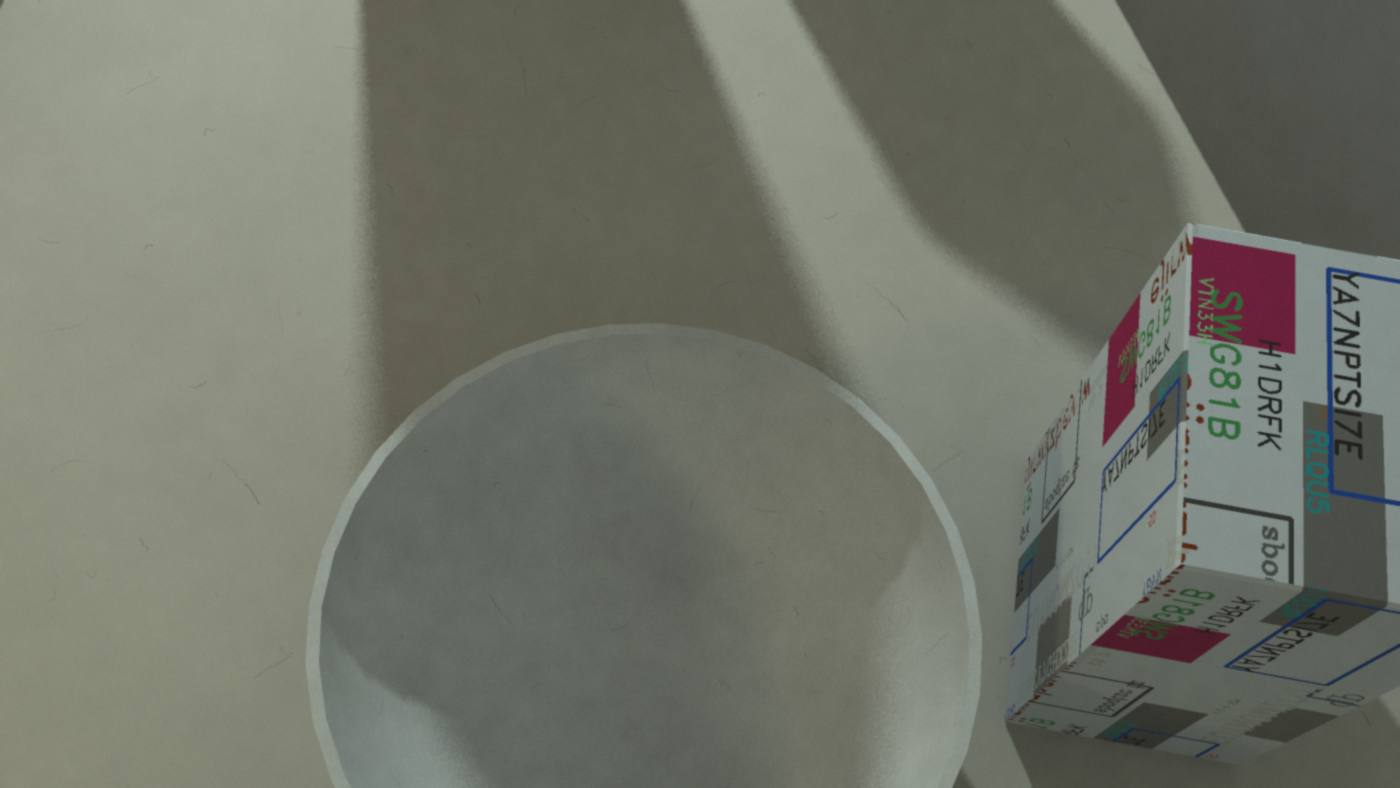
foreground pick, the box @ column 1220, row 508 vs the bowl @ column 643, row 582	the box
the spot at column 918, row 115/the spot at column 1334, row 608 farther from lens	the spot at column 918, row 115
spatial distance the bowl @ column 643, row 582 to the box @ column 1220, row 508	17.2 centimeters
